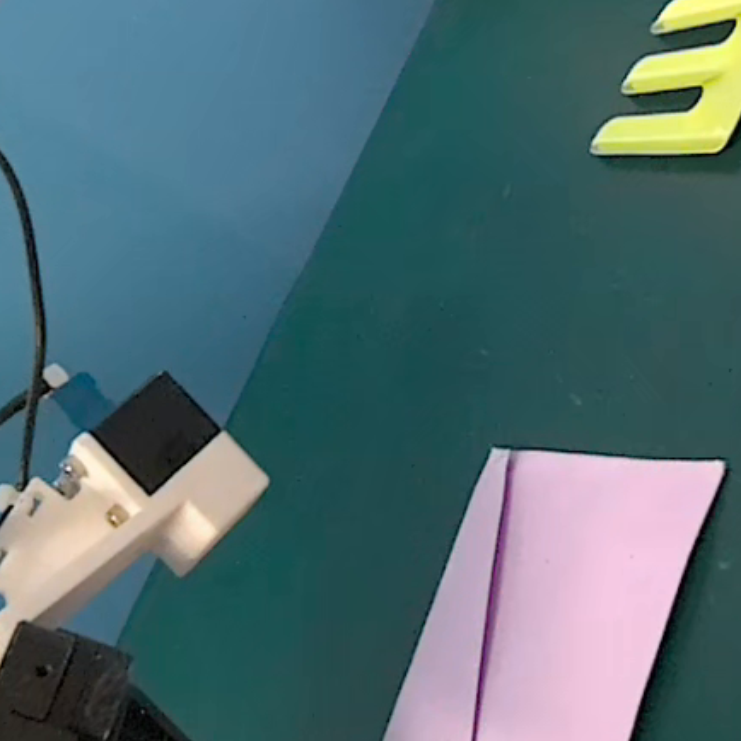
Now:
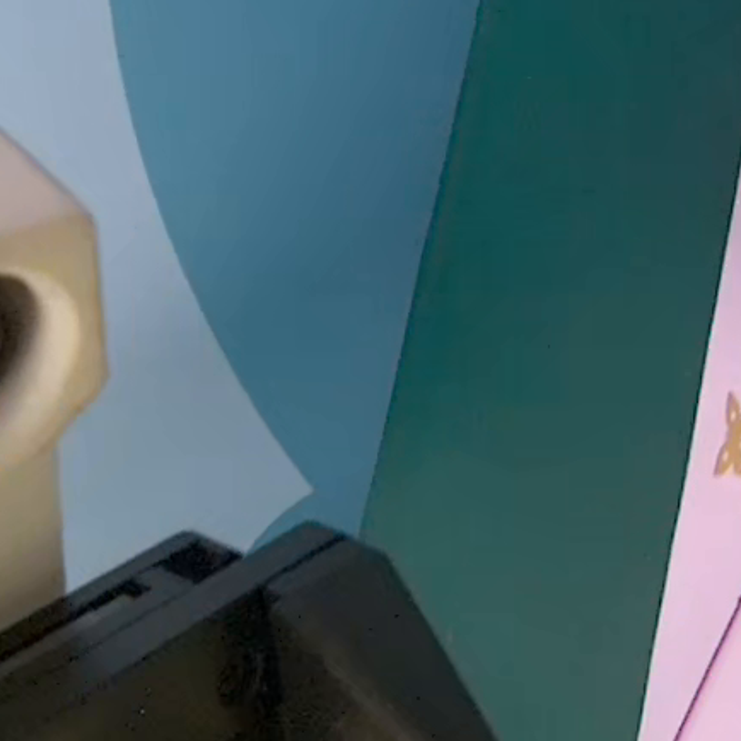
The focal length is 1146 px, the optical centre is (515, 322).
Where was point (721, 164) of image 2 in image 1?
[444, 520]
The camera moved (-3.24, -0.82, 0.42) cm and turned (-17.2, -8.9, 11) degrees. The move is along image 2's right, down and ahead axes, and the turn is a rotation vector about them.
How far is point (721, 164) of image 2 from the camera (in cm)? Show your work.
In image 1: (444, 520)
Lens distortion: small, but non-square pixels can throw off triangulation
Estimated depth ≈ 40.2 cm
